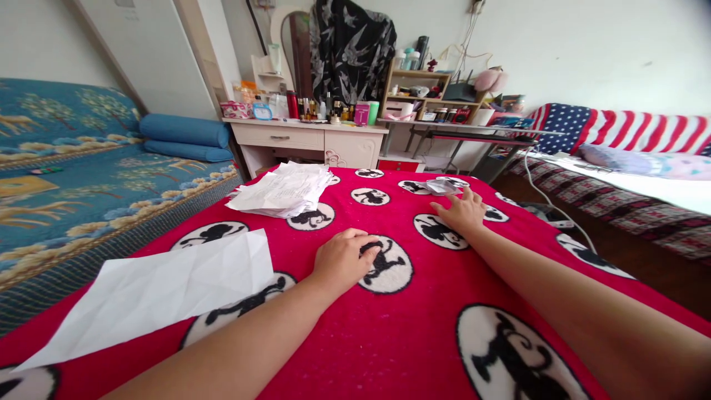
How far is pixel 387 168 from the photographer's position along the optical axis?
1.174 m

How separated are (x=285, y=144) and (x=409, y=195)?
0.972 m

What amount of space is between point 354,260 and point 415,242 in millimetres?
150

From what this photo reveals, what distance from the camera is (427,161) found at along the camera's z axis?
151.4 cm

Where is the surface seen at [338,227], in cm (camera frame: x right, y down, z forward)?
(-2.8, 8.0, 35.6)

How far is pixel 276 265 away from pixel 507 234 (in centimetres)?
46.8

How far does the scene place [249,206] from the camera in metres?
0.327

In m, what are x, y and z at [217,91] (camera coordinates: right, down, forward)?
(-0.791, -0.838, 1.004)

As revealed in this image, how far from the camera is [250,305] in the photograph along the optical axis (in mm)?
210

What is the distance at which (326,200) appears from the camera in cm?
45.8

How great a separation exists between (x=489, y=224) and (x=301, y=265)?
16.60 inches

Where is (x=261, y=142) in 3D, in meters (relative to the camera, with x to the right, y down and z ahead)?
(-0.590, -0.484, 1.115)

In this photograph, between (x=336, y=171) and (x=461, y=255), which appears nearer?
(x=461, y=255)

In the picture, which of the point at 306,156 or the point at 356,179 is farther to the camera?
the point at 306,156

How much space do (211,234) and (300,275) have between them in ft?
0.692

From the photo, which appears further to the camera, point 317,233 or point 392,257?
point 317,233

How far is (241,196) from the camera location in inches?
14.11

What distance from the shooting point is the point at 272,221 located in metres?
0.369

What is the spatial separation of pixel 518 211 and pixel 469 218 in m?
0.234

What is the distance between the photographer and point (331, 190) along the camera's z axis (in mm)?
515

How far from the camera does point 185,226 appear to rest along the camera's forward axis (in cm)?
33.6

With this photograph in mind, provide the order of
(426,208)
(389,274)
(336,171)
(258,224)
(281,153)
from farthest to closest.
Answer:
(281,153) > (336,171) > (426,208) > (258,224) > (389,274)

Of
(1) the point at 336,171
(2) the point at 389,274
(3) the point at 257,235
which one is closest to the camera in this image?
(2) the point at 389,274
